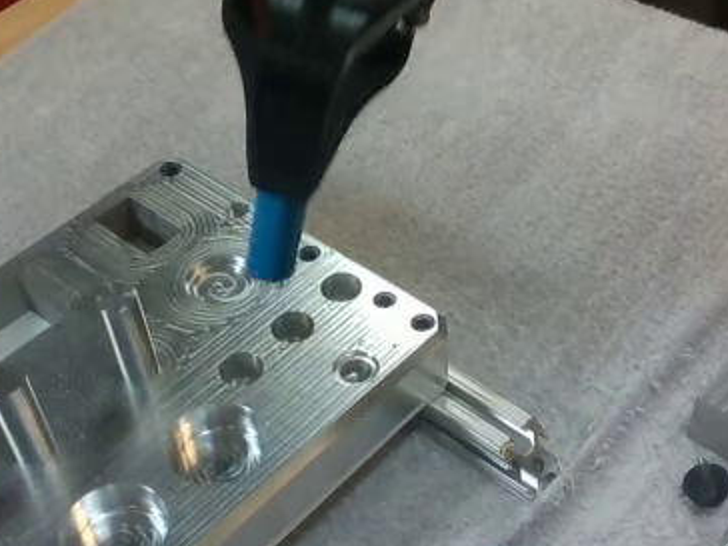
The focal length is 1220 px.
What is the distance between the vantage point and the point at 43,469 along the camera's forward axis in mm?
463

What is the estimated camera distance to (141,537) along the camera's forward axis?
1.444 ft

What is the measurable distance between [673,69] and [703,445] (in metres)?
0.274

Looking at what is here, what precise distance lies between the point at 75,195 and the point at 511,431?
290 mm

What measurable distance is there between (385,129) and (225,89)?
0.103 metres

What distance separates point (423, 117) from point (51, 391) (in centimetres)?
29.0

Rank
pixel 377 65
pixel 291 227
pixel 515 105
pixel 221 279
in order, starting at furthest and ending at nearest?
pixel 515 105
pixel 221 279
pixel 291 227
pixel 377 65

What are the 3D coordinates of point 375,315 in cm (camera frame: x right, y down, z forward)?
(0.5, 1.7, 50.7)

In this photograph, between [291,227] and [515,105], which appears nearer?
[291,227]

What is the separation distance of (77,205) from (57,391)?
0.614 feet

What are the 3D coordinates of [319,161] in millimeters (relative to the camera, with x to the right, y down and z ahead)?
(-14, -34, 371)

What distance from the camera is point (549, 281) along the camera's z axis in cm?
59.4

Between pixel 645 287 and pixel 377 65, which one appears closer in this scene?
pixel 377 65

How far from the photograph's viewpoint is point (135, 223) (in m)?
0.568

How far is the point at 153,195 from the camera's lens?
0.572 meters

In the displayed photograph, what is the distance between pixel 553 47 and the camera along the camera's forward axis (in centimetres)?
73.2

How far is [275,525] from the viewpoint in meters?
0.465

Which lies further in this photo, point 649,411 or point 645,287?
point 645,287

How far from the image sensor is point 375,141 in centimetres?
68.0

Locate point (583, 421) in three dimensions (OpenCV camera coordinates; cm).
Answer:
(9.6, 6.5, 53.1)

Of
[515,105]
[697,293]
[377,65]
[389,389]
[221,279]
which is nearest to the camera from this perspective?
[377,65]

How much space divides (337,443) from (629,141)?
28.2cm

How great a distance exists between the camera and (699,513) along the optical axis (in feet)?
1.615
